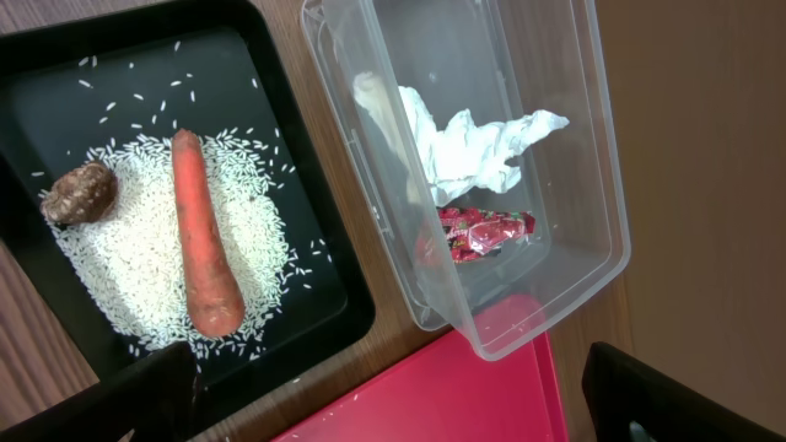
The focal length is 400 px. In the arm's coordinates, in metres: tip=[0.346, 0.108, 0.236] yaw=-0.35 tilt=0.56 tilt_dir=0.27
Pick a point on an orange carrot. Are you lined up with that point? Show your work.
Orange carrot: at (214, 300)
Going straight down, the gripper lands at: (251, 225)
Gap right in the picture ≈ -0.030 m
Gap up in the picture ≈ -0.045 m
Picture right, in the arm's axes = (cos(yaw), sin(yaw)) = (cos(-0.35), sin(-0.35)) = (0.939, -0.343)
Picture up, in the arm's axes = (-sin(yaw), cos(yaw)) = (0.343, 0.939)
Move = gap right × picture right + gap up × picture up = -0.030 × (0.939, -0.343) + (-0.045) × (0.343, 0.939) = (-0.044, -0.032) m
Target = tip + move = (0.346, 0.108) + (-0.044, -0.032) = (0.302, 0.076) m
Distance to move = √((-0.044)² + (-0.032)²) = 0.054 m
Lined up (within 0.02 m)? 0.054 ≥ 0.02, so no
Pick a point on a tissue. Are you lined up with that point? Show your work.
Tissue: at (464, 152)
Going straight down, the gripper lands at: (251, 225)
Gap right in the picture ≈ 0.165 m
Gap up in the picture ≈ 0.058 m
Picture right, in the arm's axes = (cos(yaw), sin(yaw)) = (cos(-0.35), sin(-0.35)) = (0.939, -0.343)
Picture up, in the arm's axes = (-sin(yaw), cos(yaw)) = (0.343, 0.939)
Move = gap right × picture right + gap up × picture up = 0.165 × (0.939, -0.343) + 0.058 × (0.343, 0.939) = (0.175, -0.002) m
Target = tip + move = (0.346, 0.108) + (0.175, -0.002) = (0.521, 0.106) m
Distance to move = √(0.175² + (-0.002)²) = 0.175 m
Lined up (within 0.02 m)? 0.175 ≥ 0.02, so no
